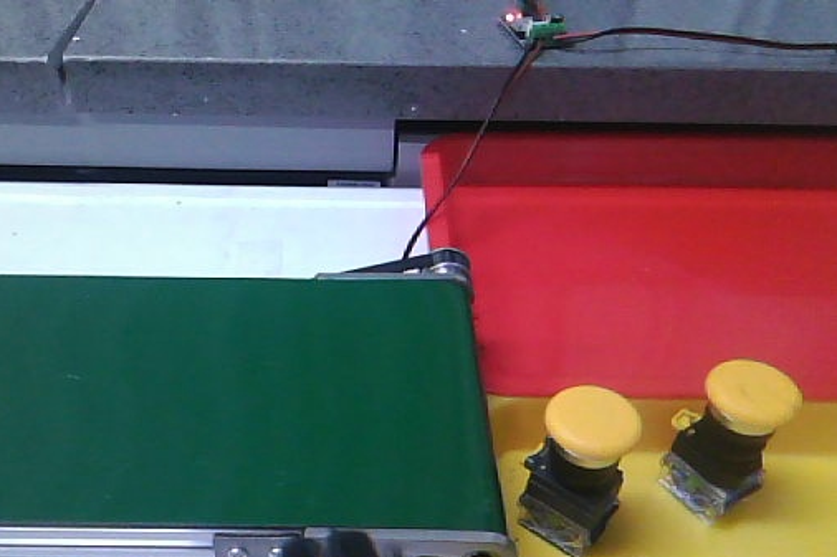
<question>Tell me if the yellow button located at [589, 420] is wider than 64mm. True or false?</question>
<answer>False.</answer>
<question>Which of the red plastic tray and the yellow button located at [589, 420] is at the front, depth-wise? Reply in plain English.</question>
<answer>The yellow button.</answer>
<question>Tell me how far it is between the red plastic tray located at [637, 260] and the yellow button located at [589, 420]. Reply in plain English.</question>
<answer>About 240mm, straight-line.</answer>
